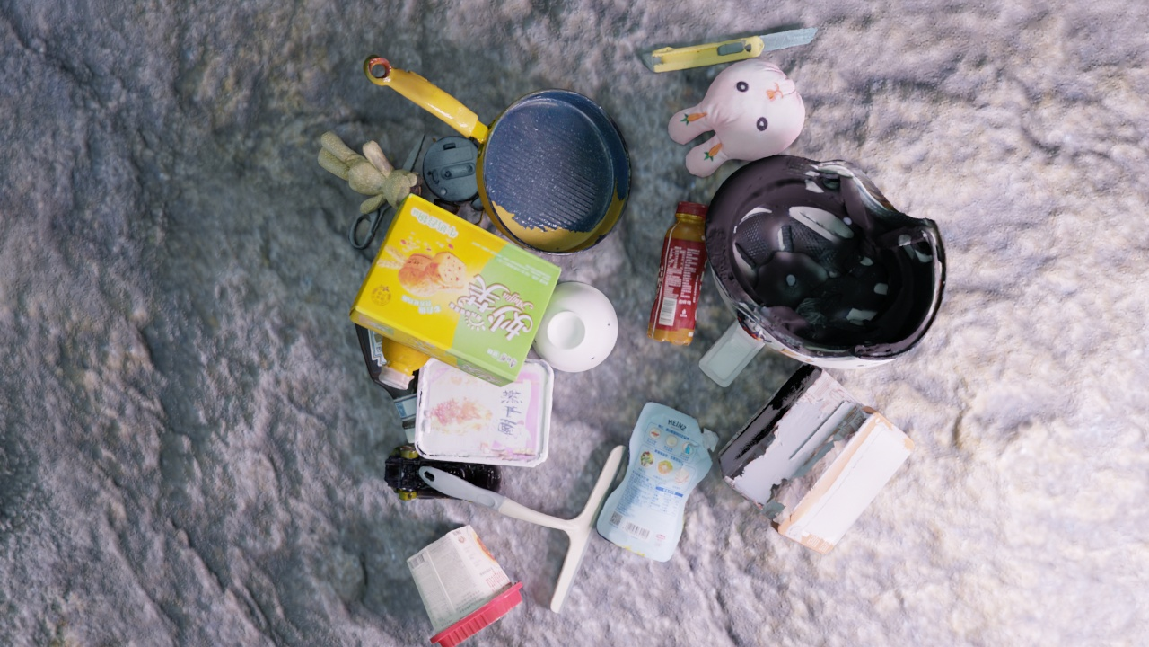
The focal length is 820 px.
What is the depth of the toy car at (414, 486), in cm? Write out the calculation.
Opposite edges: (384, 474), (498, 468)
Actual size ≈ 15.2 cm
Size in the image = √((498 − 384)² + (474 − 468)²) = 114 px
Distance = focal length × actual size / size in the image = 820 × 15.2 / 114 = 109.3 cm
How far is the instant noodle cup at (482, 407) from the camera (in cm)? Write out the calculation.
Opposite edges: (416, 410), (551, 410)
Actual size ≈ 17.5 cm
Size in the image = 551 − 416 = 135 px
Distance = focal length × actual size / size in the image = 820 × 17.5 / 135 = 106.3 cm
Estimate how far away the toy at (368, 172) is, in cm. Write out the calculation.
Opposite edges: (320, 139), (401, 203)
Actual size ≈ 13.4 cm
Size in the image = √((401 − 320)² + (203 − 139)²) = 103 px
Distance = focal length × actual size / size in the image = 820 × 13.4 / 103 = 106.7 cm
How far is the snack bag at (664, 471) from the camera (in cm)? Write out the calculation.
Opposite edges: (685, 413), (628, 550)
Actual size ≈ 19.0 cm
Size in the image = √((685 − 628)² + (550 − 413)²) = 148 px
Distance = focal length × actual size / size in the image = 820 × 19.0 / 148 = 105.3 cm
